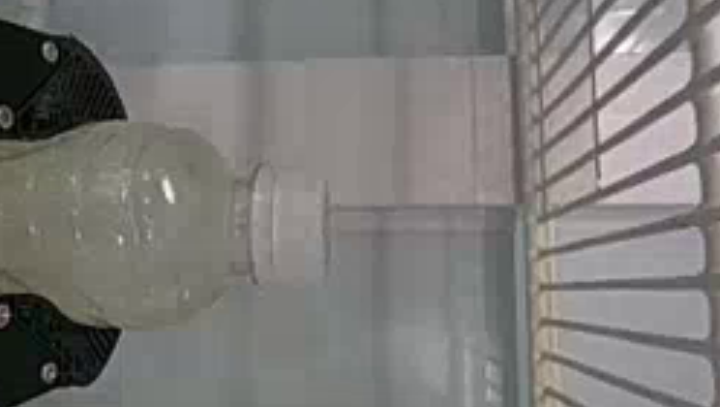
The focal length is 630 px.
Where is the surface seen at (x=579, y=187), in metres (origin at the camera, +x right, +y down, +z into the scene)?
(0.102, -0.007, 0.302)

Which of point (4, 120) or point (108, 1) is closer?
point (4, 120)

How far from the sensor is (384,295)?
1.155ft

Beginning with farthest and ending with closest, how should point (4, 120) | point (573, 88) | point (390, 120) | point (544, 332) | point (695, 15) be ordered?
1. point (390, 120)
2. point (544, 332)
3. point (573, 88)
4. point (695, 15)
5. point (4, 120)

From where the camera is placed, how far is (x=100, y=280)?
0.461ft

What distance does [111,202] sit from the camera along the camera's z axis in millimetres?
138

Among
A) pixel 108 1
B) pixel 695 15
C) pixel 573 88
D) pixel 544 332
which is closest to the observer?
pixel 695 15

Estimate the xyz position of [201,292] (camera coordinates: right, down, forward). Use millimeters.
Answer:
(-38, 21, 150)

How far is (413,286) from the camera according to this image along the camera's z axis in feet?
1.157

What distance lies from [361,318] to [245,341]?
67mm

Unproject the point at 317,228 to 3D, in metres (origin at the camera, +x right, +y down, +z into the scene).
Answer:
(-0.010, 0.006, 0.151)

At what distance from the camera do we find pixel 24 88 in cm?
14.4

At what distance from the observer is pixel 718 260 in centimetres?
16.2

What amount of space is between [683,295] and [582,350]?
0.061 meters

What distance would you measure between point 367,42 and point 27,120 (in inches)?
9.92

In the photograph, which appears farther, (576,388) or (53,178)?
(576,388)

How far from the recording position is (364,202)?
13.40 inches

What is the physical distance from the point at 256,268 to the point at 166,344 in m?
0.225

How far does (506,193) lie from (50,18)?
28.7 centimetres

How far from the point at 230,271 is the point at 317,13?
25.7 cm

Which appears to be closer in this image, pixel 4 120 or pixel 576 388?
pixel 4 120

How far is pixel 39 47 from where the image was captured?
0.483 feet

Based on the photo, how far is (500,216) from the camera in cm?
34.9
